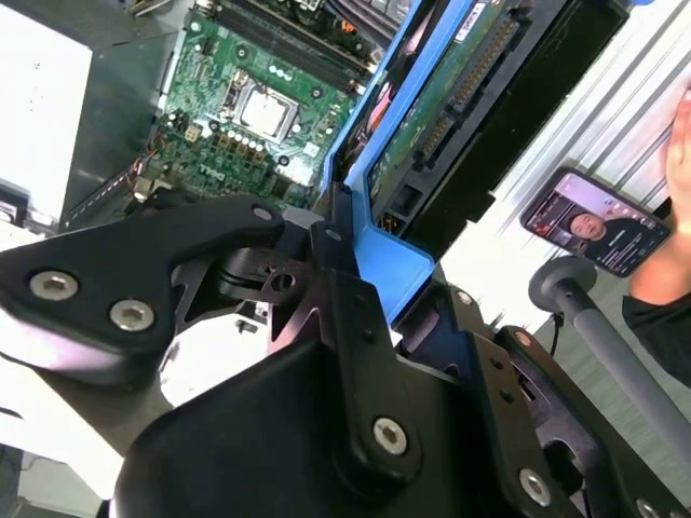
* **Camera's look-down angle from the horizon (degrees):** 59°
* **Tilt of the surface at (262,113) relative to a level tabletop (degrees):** 6°
